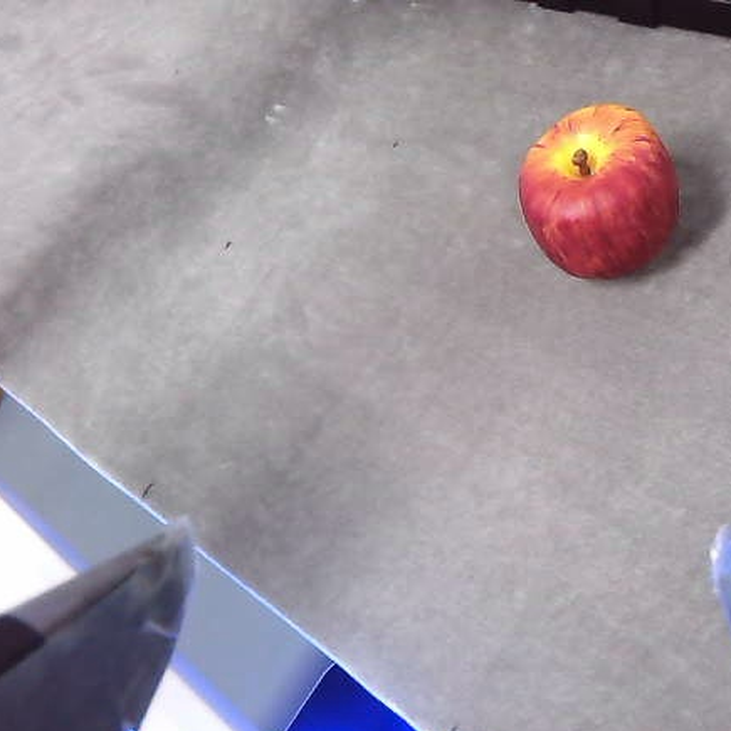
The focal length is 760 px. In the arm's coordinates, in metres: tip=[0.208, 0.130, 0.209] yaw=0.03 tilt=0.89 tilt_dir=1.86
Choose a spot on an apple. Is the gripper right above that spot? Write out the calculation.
Apple: at (599, 184)
Going straight down, the gripper lands at: (603, 687)
Gap right in the picture ~ 0.022 m
Gap up in the picture ~ 0.190 m
Picture right, in the arm's axes = (cos(yaw), sin(yaw)) = (cos(0.03), sin(0.03)) = (1.000, 0.030)
Picture up, in the arm's axes = (-sin(yaw), cos(yaw)) = (-0.030, 1.000)
Move = gap right * picture right + gap up * picture up = 0.022 * (1.000, 0.030) + 0.190 * (-0.030, 1.000) = (0.016, 0.191) m
Goal = tip + move = (0.208, 0.130) + (0.016, 0.191) = (0.224, 0.321) m
Distance to move = sqrt(0.016**2 + 0.191**2) = 0.192 m
Lined up (within 0.02 m)? 0.192 >= 0.02, so no
